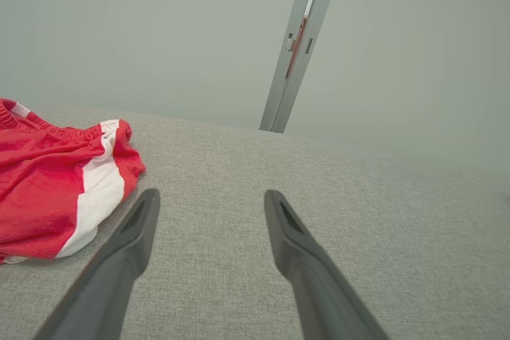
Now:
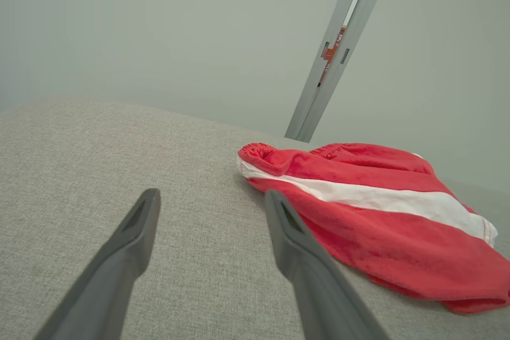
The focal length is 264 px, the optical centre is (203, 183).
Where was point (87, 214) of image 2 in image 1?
hidden
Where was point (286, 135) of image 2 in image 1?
[260, 128]
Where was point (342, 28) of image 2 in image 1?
[304, 18]
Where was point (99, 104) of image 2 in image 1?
[66, 111]
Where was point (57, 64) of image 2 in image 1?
[24, 75]
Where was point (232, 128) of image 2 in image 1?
[201, 125]
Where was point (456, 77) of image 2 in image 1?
[415, 58]
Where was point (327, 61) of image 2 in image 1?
[292, 53]
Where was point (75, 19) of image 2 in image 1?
[39, 28]
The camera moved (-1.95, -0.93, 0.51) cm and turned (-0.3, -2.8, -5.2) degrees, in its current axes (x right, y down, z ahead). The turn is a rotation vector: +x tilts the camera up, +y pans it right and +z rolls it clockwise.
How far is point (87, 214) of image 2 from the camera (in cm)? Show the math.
In image 1: hidden, so can't triangulate
Depth by eye ≈ 22.6 cm
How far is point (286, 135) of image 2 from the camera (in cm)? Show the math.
In image 1: (260, 128)
Lens distortion: small
Corrected for the turn = (260, 128) rotated by (0.3, 2.8, 5.2) degrees = (279, 132)
Disparity in x = 279 − 286 = -7 px, too small to triangulate
Depth by eye ≈ 75.5 cm
